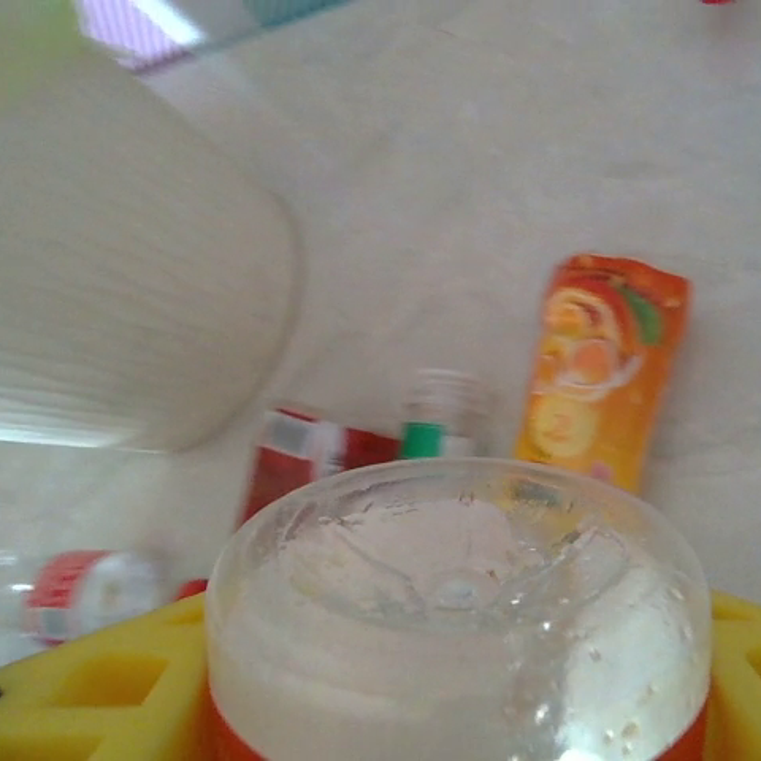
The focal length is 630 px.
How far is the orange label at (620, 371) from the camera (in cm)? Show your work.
Real size ≈ 5.5 cm
Edge pixels: (538, 348), (665, 385)
Size in the image = sqrt((665 - 538)^2 + (385 - 348)^2) = 132 px
Depth = focal length * real size / size in the image = 630 * 5.5 / 132 = 26.2 cm
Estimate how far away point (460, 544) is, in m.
0.083
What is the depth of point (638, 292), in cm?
25.7
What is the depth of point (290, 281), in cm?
41.4
